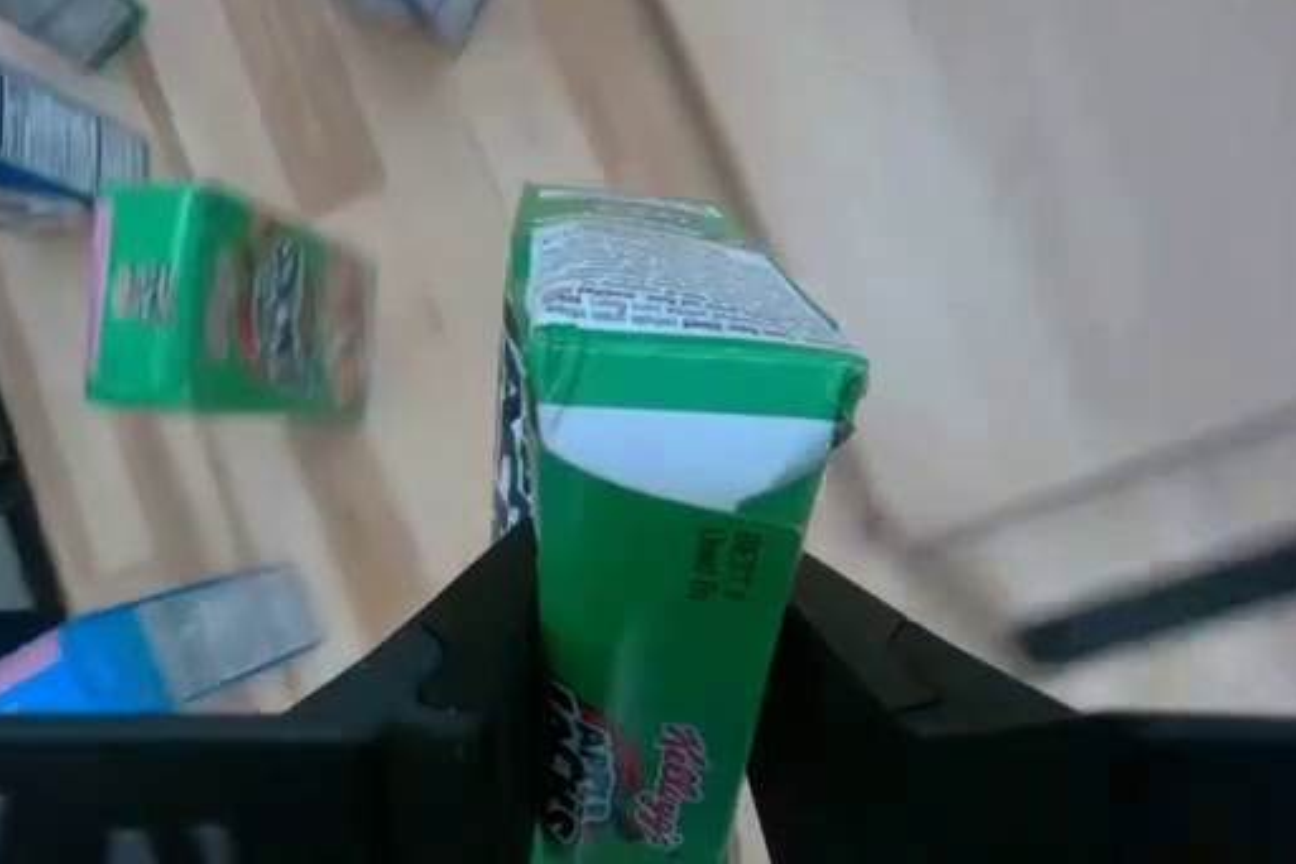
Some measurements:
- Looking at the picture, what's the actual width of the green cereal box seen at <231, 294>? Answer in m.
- Looks like 0.071 m.
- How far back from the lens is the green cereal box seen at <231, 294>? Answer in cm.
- That's 27.1 cm.
